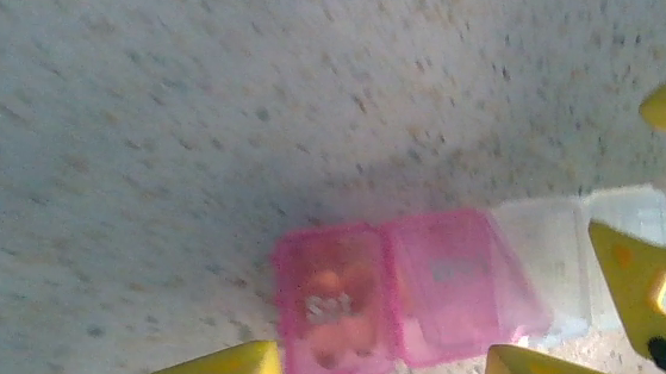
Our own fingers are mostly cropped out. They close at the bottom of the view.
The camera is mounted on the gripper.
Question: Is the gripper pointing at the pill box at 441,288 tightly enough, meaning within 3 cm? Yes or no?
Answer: yes

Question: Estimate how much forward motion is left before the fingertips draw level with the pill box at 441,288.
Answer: 28 mm

